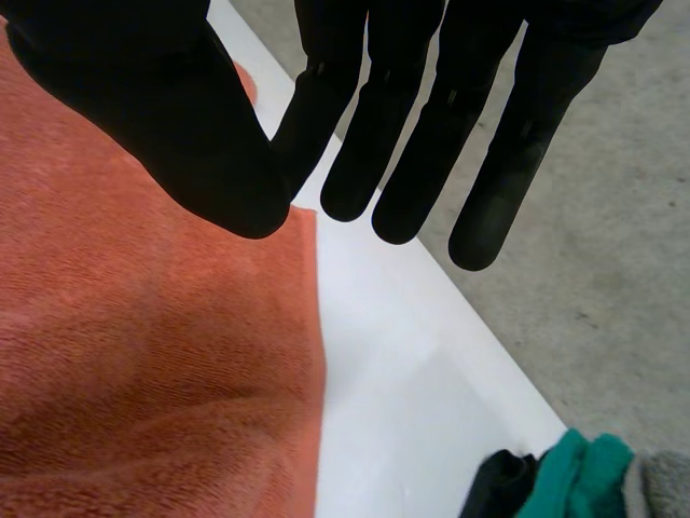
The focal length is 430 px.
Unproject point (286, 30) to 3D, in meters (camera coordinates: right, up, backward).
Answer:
(-0.091, 0.372, -0.699)

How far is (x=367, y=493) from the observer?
249 millimetres

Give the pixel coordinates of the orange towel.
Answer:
(141, 357)

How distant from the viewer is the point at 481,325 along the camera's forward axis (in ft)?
1.879

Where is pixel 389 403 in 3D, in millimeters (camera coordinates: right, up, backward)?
(37, -111, -320)

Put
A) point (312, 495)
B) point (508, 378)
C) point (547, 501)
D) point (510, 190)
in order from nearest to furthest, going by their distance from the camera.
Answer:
1. point (510, 190)
2. point (312, 495)
3. point (547, 501)
4. point (508, 378)

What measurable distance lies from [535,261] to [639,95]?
0.726ft

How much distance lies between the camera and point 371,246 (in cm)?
48.3

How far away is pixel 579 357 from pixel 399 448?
0.362m

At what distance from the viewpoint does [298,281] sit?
1.073 ft

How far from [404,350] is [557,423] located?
30.1 centimetres

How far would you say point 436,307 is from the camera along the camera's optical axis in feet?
1.649

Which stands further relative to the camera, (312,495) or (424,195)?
(312,495)

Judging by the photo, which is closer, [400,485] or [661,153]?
[400,485]

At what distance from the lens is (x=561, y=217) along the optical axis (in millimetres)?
532

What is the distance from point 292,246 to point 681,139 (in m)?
0.446

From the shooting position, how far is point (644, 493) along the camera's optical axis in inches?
10.09

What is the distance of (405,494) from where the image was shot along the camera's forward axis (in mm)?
269
